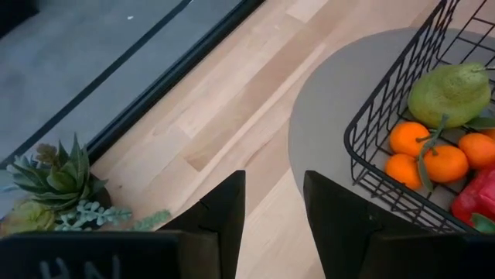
Q: how far is the hand from the green leaf at (482, 221) at the finger tips
No need to be exact.
A: roughly 27 centimeters
Q: How far left/right must the TCP travel to sit in line with the pear at (451, 94)? No need to be exact.
A: 21 centimeters right to line up with the pear at (451, 94).
Q: move needed by the fingertips to reach the red bell pepper at (475, 200), gripper frame
No need to be exact.
A: That's 22 centimeters right, 8 centimeters down and 12 centimeters forward.
Q: For the gripper to line up with the pear at (451, 94), what vertical move in the gripper's own frame is needed? No need to be exact.
A: The pear at (451, 94) is 1 centimeter up.
